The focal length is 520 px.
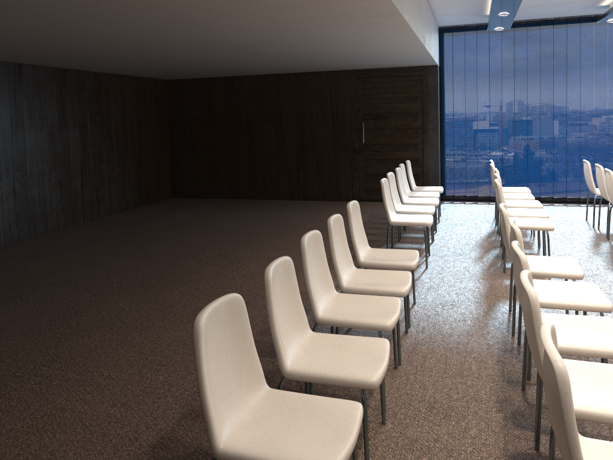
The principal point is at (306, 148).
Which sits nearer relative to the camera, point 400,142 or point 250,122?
point 400,142

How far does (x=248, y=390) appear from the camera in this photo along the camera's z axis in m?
2.09

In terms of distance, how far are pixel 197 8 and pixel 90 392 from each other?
2.75 m

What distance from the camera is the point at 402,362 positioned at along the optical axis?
3372mm

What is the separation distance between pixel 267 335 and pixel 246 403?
1.84 meters

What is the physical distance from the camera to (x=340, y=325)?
289cm

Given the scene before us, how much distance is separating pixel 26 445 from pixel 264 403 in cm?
141

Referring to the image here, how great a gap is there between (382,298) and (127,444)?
1.58 meters

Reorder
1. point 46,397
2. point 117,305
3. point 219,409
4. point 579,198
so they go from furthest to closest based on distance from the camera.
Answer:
point 579,198 > point 117,305 > point 46,397 > point 219,409

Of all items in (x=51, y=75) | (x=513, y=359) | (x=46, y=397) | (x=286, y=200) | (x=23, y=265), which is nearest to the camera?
(x=46, y=397)

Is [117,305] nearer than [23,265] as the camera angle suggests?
Yes

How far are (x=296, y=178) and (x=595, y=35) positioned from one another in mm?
5732

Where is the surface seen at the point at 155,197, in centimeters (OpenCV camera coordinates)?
(-299, 97, 1043)

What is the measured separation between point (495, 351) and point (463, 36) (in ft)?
22.6

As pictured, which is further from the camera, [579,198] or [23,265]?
[579,198]

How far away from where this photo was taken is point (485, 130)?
9.29 metres

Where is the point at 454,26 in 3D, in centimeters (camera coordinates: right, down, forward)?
(265, -220, 939)

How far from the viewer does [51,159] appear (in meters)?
7.85

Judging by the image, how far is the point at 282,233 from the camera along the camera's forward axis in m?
7.25

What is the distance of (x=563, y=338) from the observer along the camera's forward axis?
8.56ft

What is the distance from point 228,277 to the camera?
17.4 ft

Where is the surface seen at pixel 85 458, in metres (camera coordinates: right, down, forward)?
(-1.05, 1.47, 2.49)

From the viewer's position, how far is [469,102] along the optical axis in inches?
367
